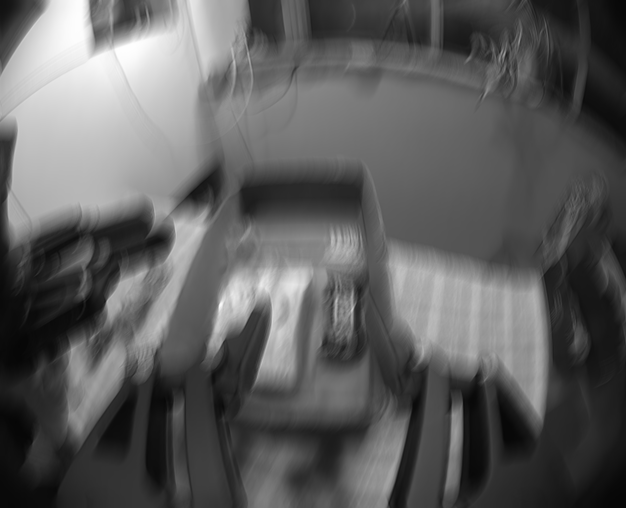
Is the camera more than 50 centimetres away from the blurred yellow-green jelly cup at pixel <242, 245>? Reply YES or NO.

NO

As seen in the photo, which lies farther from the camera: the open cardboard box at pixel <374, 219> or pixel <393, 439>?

The open cardboard box at pixel <374, 219>

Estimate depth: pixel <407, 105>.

Around 44.3 centimetres

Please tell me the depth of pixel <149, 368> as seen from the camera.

Around 6.1 centimetres

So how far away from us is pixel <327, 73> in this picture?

Around 44.9 centimetres

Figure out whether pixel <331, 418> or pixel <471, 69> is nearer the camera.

Pixel <331, 418>

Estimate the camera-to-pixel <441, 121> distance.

Around 43.6 centimetres

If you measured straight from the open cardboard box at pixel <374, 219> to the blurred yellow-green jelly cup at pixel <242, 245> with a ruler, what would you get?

Around 14.5 centimetres

